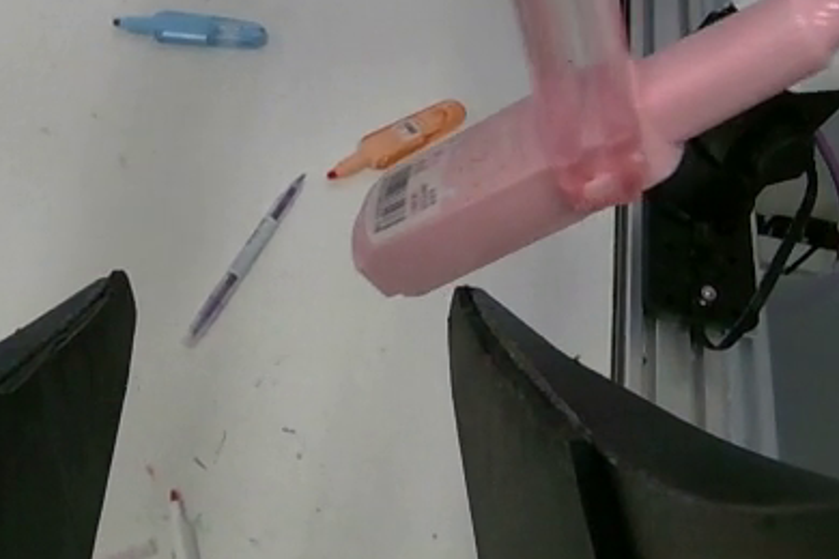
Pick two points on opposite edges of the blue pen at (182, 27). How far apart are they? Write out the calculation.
Real size ~ 11.7 cm
Opposite edges: (114, 23), (265, 34)
Size in the image = sqrt((265 - 114)**2 + (34 - 23)**2) = 151 px
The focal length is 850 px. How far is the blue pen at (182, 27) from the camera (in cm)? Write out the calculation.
Depth = focal length * real size / size in the image = 850 * 11.7 / 151 = 65.9 cm
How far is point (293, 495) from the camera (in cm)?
45.6
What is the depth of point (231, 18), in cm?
67.0
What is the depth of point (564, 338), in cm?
51.9
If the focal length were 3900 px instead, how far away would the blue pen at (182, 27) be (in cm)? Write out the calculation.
Depth = focal length * real size / size in the image = 3900 * 11.7 / 151 = 302.2 cm
